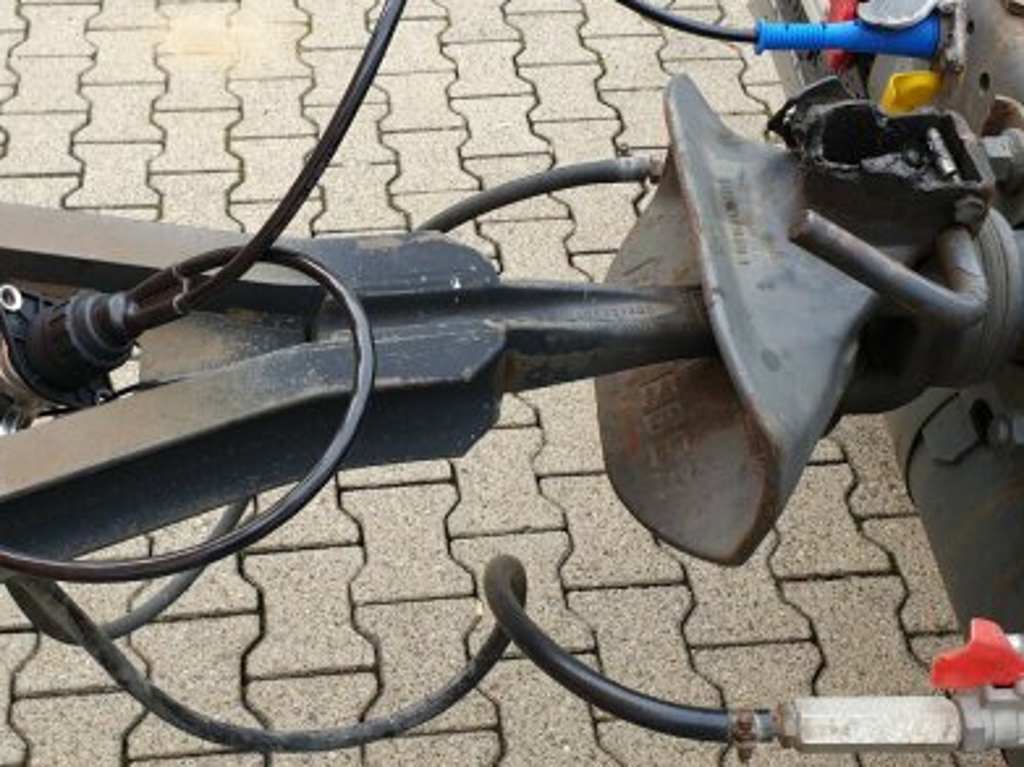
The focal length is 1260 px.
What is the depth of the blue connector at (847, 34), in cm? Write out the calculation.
Endpoints: (755, 43), (941, 36)
Real size ≈ 14.4 cm
Size in the image = √((941 − 755)² + (43 − 36)²) = 186 px
Depth = focal length × real size ÷ size in the image = 1260 × 14.4 ÷ 186 = 97.5 cm
